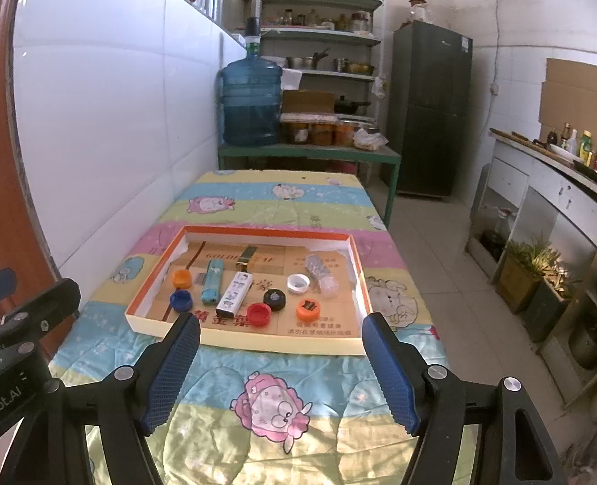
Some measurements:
Let me check the distance from the surface at (248, 405) to the surface at (493, 121). Report lengths in meters.
2.4 meters
Now determine: the surface at (439, 256) or the surface at (370, 78), which is farther from the camera?
the surface at (370, 78)
Please estimate how far the surface at (370, 78) lies from the surface at (439, 256). Report lengths in meters.
1.4 meters
Any idea how far the surface at (199, 192) is from the surface at (468, 289)? Report lengths in meters.
1.3 meters
